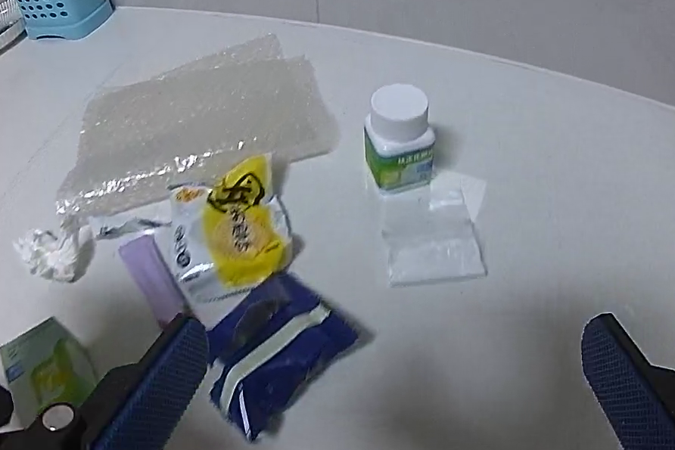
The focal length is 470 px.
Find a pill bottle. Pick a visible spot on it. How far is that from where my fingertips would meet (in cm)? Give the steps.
Where the fingertips would meet: at (403, 320), depth ≈ 12.9 cm
Pill bottle: at (397, 120), depth ≈ 28.2 cm
Forward = object depth - fingertip depth = 28.2 - 12.9 = 15.3 cm
Right of the fingertips ≈ -0.2 cm
Down from the fingertips ≈ -8.0 cm
Distance = √(forward² + right² + down²) = √(15.3² + (-0.2)² + (-8.0)²) = 17.3 cm
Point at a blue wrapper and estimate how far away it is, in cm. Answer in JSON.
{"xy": [280, 335], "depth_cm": 23.4}
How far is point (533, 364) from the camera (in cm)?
25.0
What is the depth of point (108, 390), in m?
0.07
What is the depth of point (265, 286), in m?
0.26
